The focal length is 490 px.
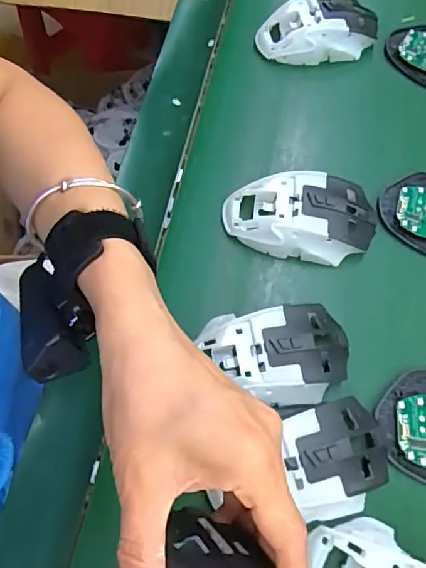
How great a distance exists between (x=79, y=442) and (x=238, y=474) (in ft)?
0.562

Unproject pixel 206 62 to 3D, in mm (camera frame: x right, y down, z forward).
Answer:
(-7, -217, 456)

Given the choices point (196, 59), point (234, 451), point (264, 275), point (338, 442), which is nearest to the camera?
point (234, 451)

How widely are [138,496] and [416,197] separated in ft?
1.049

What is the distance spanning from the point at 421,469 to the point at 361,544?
0.216 ft

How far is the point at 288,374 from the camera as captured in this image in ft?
1.096

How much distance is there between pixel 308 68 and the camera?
1.501 ft

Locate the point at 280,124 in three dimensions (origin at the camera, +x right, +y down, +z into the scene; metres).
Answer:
(0.062, -0.149, 0.443)

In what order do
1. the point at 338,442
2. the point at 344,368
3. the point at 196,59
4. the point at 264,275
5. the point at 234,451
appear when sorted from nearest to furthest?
the point at 234,451, the point at 338,442, the point at 344,368, the point at 264,275, the point at 196,59

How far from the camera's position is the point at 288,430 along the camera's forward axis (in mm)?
319

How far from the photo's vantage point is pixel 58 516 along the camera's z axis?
33.7 cm

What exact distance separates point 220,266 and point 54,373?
163 millimetres

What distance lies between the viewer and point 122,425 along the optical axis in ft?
0.708

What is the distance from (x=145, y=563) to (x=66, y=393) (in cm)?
15.9

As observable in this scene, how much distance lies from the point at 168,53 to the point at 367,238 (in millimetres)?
258

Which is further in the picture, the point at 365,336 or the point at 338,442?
the point at 365,336

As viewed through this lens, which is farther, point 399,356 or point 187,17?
point 187,17

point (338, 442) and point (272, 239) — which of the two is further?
point (272, 239)

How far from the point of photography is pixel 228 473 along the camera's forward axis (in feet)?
0.680

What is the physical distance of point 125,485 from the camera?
0.210 m

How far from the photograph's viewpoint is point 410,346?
0.376m

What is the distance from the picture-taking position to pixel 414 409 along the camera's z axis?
13.99 inches

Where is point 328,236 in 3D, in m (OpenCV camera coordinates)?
(0.087, -0.038, 0.377)
